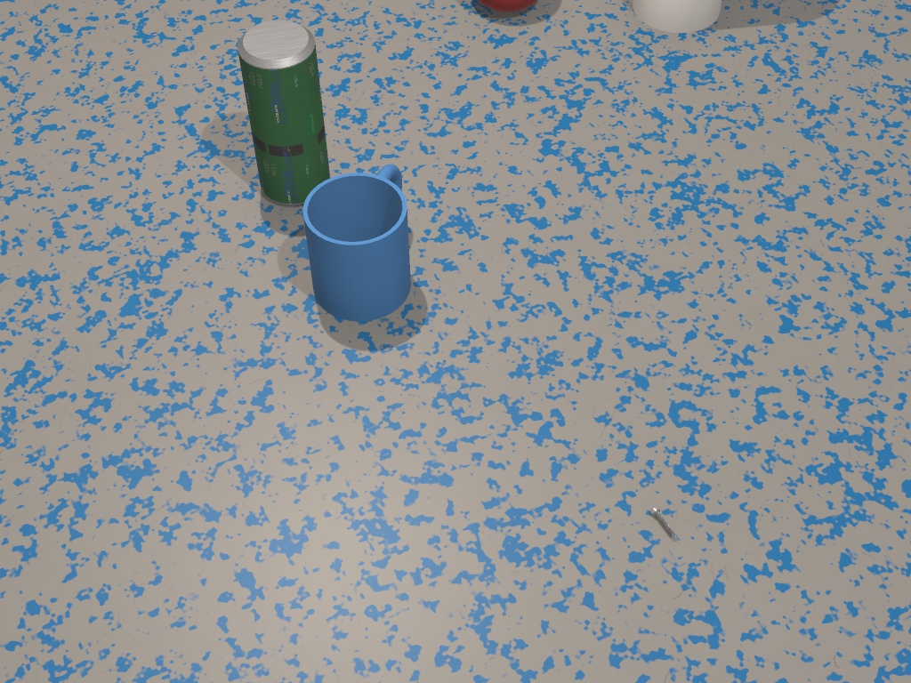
<question>Ignore everything else; how wide is the mug near column 360, row 266, in cm?</question>
<answer>6.7 cm.</answer>
<question>How long is the mug near column 360, row 266 in reality, in cm?</question>
<answer>10.1 cm.</answer>
<question>What distance separates the can near column 285, row 108 from the camera, in cm?</question>
<answer>88.9 cm.</answer>
